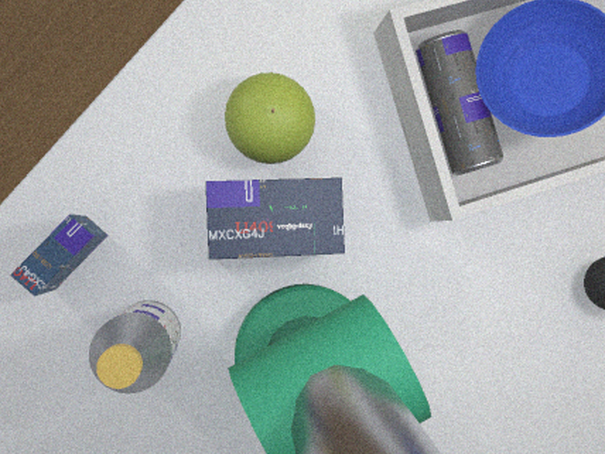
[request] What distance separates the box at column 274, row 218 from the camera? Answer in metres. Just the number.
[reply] 0.642
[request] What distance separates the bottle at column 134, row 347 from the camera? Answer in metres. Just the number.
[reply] 0.540
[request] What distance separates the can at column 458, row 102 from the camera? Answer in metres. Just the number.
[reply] 0.683
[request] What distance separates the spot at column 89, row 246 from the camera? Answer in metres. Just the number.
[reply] 0.661
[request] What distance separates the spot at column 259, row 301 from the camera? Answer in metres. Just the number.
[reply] 0.703
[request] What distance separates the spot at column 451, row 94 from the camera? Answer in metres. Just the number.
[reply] 0.684
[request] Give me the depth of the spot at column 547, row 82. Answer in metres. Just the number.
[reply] 0.700
